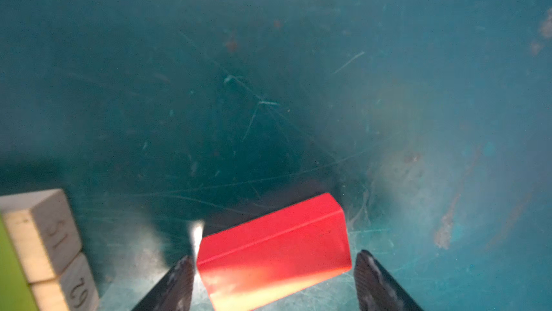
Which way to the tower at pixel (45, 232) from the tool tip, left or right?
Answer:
Left
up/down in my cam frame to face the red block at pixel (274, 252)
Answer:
Up
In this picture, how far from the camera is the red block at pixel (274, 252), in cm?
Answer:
8.3 cm
